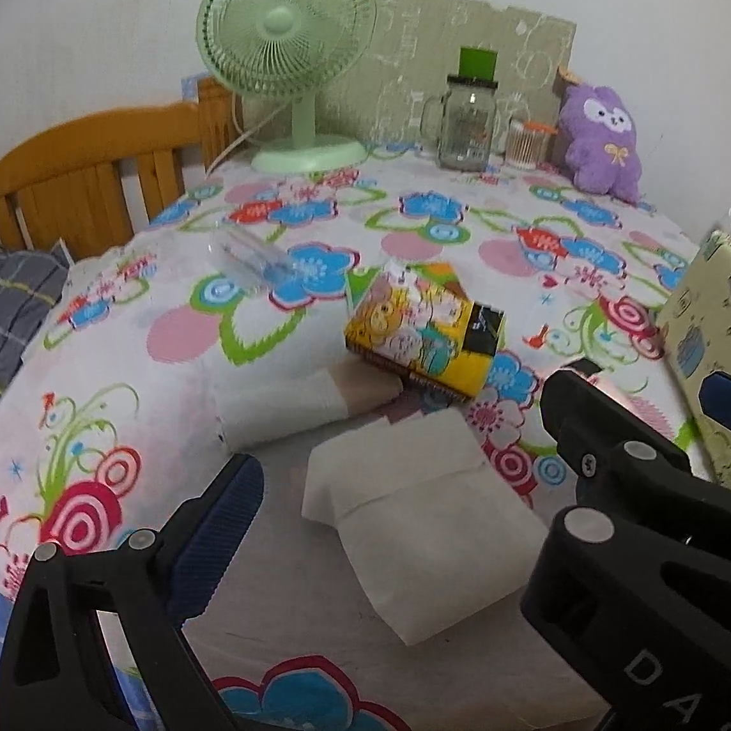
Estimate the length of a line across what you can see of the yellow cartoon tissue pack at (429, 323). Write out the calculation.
Real size ≈ 7.3 cm
Edges: (364, 292), (494, 355)
Size in pixels = √((494 - 364)² + (355 - 292)²) = 144 px
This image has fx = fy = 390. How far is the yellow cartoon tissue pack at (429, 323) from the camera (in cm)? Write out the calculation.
Depth = focal length · real size / size in pixels = 390 · 7.3 / 144 = 19.8 cm
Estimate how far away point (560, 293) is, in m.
0.297
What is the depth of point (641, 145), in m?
0.598
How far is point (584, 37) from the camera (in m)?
0.471
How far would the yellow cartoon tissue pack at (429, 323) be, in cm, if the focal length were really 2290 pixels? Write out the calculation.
Depth = focal length · real size / size in pixels = 2290 · 7.3 / 144 = 116.1 cm
